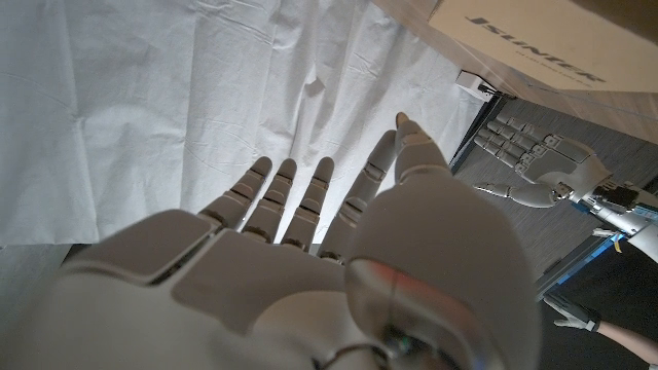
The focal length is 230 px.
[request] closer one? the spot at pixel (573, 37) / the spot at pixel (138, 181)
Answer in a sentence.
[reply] Depth-wise, of the spot at pixel (573, 37) and the spot at pixel (138, 181), the nearer is the spot at pixel (573, 37).
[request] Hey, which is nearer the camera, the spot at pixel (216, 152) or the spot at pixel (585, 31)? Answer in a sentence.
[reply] Of the spot at pixel (585, 31) and the spot at pixel (216, 152), the one nearer the lens is the spot at pixel (585, 31).
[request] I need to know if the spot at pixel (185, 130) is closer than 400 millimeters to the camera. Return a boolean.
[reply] false
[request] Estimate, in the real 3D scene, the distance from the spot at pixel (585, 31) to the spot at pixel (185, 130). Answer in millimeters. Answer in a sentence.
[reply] The spot at pixel (185, 130) lies at a distance from the spot at pixel (585, 31) of about 731 millimeters.
